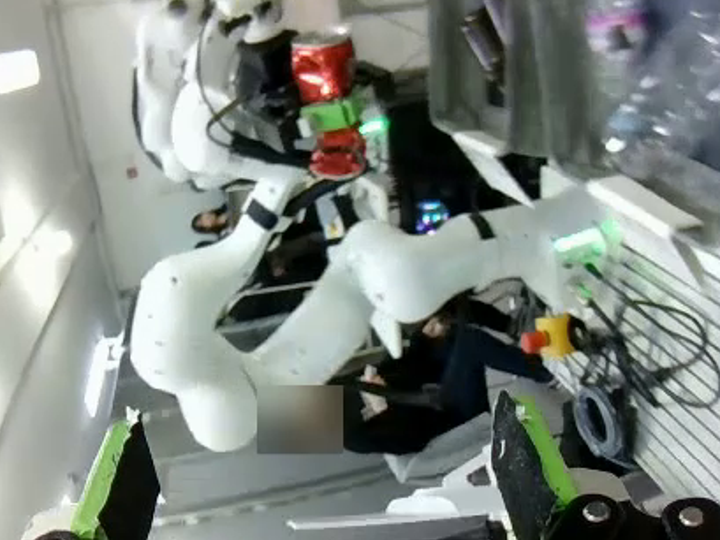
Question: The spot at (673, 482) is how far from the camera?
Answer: 771 mm

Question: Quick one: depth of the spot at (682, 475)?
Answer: 751 mm

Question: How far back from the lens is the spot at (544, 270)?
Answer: 934 mm

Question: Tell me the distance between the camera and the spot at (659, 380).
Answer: 785 mm

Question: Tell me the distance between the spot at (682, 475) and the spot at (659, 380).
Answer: 132 mm

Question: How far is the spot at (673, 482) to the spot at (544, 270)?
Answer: 362 mm

